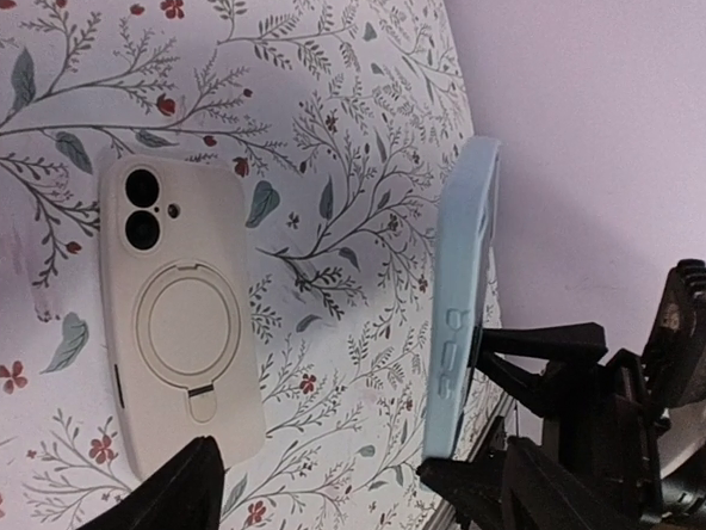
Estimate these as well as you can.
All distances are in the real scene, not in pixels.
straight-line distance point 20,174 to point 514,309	67.9 centimeters
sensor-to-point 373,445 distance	30.5 centimeters
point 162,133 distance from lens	17.5 centimeters
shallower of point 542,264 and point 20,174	point 20,174
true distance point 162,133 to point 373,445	26.8 centimeters
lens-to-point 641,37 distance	43.3 centimeters
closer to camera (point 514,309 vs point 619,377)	point 619,377
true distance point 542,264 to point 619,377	47.3 centimeters
